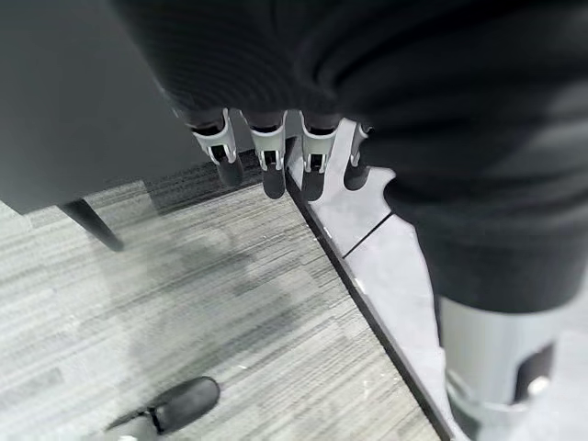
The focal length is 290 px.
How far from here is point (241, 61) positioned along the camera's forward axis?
63 mm

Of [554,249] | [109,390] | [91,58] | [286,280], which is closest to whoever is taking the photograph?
[554,249]

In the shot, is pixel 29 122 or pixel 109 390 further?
pixel 109 390

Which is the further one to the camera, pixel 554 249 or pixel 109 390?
pixel 109 390

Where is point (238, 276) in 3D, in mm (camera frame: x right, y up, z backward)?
(-139, -83, -642)

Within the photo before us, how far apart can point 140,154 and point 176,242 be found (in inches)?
12.49

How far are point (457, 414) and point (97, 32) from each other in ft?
1.05

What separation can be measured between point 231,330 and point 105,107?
0.45m

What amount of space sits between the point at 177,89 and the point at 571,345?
46.6 cm

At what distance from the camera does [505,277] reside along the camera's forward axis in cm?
6.3

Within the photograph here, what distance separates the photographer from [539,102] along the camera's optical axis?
0.04 meters

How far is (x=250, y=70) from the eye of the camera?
2.58 inches

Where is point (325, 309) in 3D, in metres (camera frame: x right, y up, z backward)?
(0.060, -0.164, -0.666)

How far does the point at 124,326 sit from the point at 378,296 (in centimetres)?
52.2

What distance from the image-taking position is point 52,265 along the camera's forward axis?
0.55 metres

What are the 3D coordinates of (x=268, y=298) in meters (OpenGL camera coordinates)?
(-0.070, -0.132, -0.640)

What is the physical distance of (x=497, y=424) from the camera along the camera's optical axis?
8.3 centimetres

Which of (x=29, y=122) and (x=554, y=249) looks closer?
(x=554, y=249)

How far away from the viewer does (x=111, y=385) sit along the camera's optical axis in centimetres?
49.4

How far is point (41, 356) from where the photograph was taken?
19.08 inches

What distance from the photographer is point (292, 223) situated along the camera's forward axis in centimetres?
74.0

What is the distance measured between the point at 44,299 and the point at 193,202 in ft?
1.09

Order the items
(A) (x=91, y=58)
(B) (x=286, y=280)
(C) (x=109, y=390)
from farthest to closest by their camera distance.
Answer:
(B) (x=286, y=280)
(C) (x=109, y=390)
(A) (x=91, y=58)
